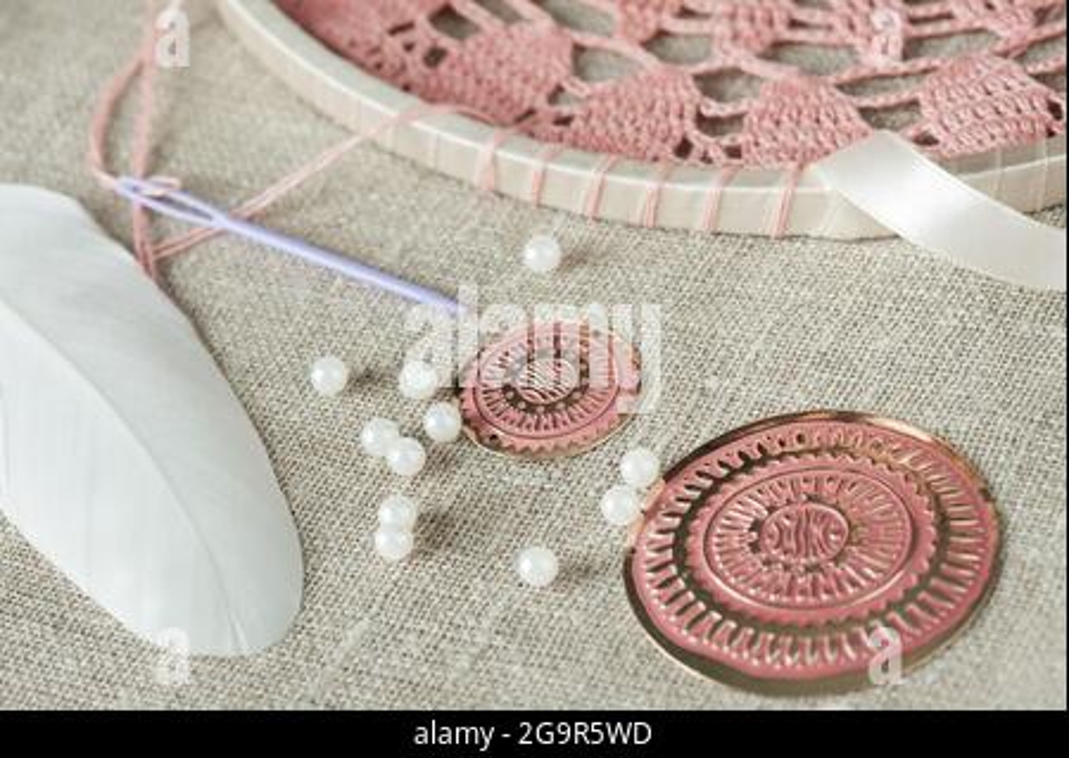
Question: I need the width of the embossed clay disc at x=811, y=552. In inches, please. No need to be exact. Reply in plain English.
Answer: In reality, the embossed clay disc at x=811, y=552 is 2 in wide.

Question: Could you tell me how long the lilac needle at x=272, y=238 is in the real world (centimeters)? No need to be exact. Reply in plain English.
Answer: The true length of the lilac needle at x=272, y=238, not its pixel size, is 7 cm.

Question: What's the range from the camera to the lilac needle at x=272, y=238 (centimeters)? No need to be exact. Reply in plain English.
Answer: Looking through the camera, the lilac needle at x=272, y=238 is about 45 cm away.

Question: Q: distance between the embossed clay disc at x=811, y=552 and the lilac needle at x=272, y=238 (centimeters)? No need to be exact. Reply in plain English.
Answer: The embossed clay disc at x=811, y=552 and the lilac needle at x=272, y=238 are 12 cm apart.

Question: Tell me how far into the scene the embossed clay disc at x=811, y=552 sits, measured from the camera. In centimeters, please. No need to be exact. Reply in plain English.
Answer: The embossed clay disc at x=811, y=552 lies at roughly 38 cm from the camera.

